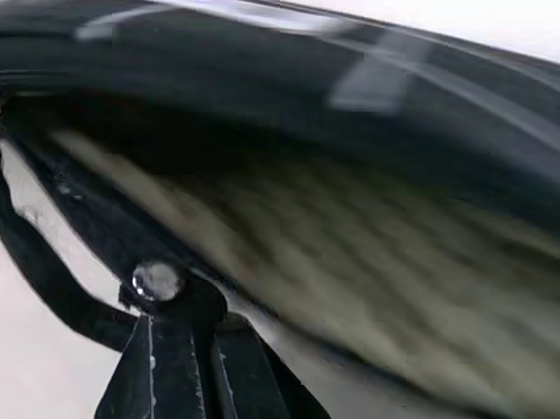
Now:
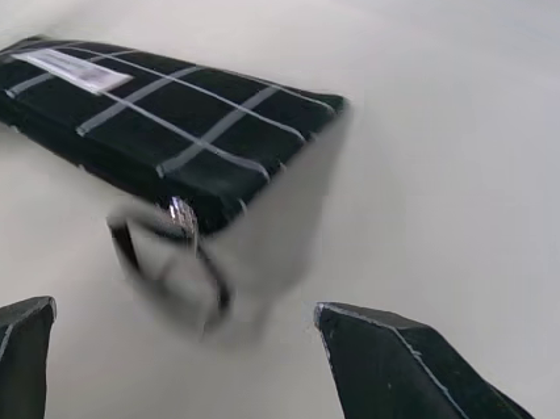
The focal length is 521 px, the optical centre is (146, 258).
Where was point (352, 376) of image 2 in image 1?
on the gripper
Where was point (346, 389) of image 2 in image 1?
on the gripper
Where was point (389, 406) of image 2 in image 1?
on the gripper
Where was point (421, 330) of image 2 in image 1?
on the gripper
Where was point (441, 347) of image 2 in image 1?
on the gripper
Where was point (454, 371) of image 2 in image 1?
on the gripper
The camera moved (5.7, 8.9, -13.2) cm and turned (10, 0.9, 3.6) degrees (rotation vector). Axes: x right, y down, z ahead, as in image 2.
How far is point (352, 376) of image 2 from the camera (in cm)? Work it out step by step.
Match in image 1: it moves with the camera, so can't triangulate
Estimated depth ≈ 8.8 cm
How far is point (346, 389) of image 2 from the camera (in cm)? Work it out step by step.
Match in image 1: it moves with the camera, so can't triangulate
Estimated depth ≈ 9.1 cm
